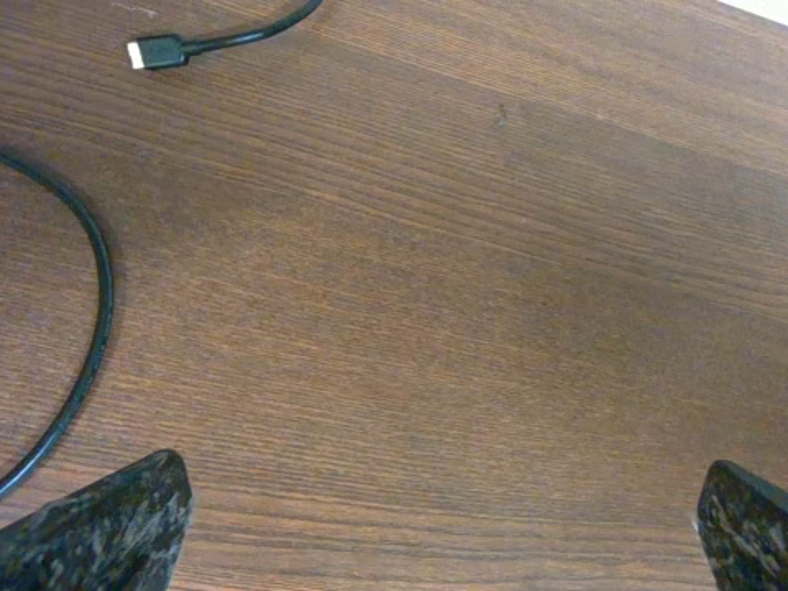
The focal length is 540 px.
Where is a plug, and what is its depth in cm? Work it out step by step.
Location: (156, 51)
Edge pixels: (129, 55), (183, 49)
Size in the image = √((183 − 129)² + (55 − 49)²) = 54 px
Actual size ≈ 2.7 cm
Distance = focal length × actual size ÷ size in the image = 540 × 2.7 ÷ 54 = 27.0 cm
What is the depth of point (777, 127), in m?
0.374
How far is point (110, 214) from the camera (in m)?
0.248
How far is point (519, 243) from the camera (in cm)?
29.5
